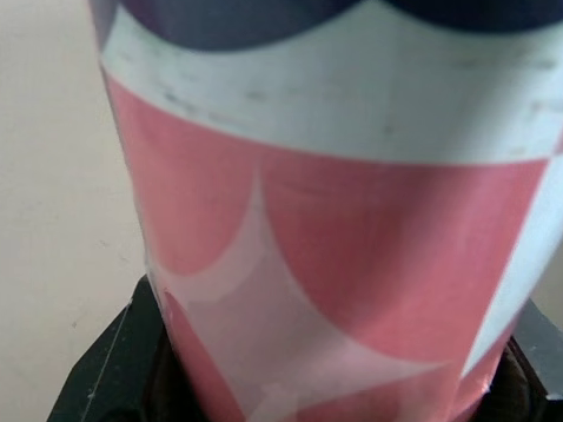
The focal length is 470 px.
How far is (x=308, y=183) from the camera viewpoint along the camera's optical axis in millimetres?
47

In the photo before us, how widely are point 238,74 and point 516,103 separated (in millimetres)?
27

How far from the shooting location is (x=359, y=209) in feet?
0.158

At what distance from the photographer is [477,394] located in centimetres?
6.3

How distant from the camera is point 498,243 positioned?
55 millimetres

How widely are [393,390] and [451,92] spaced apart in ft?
0.114

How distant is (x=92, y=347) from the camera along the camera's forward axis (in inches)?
2.65

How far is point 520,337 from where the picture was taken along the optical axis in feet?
0.211

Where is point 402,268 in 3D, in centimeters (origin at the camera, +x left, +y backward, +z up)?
(-1.4, -5.2, -0.6)

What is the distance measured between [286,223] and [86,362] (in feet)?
0.121

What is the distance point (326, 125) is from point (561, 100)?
25 mm

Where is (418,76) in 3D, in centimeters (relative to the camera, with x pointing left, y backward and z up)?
(-1.2, -4.2, 1.2)

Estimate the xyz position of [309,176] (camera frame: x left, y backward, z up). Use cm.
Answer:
(-0.3, -4.7, 0.3)

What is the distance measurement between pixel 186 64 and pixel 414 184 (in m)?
0.026

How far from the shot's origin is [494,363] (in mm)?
63

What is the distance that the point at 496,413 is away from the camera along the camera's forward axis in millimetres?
64

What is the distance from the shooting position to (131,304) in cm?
7.2
